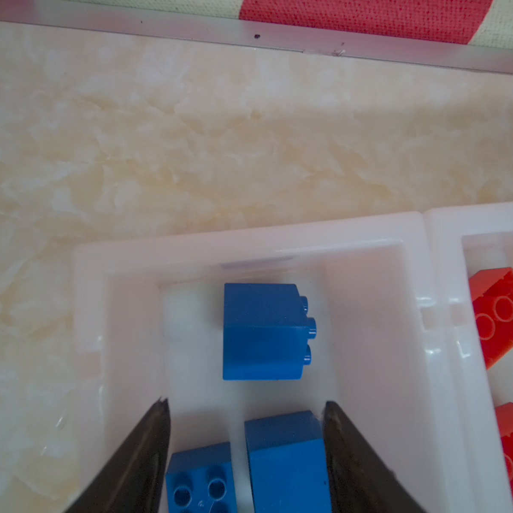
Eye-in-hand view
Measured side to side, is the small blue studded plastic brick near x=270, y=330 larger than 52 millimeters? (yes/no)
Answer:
no
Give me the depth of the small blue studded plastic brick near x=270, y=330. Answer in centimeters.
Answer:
approximately 11.3 centimeters
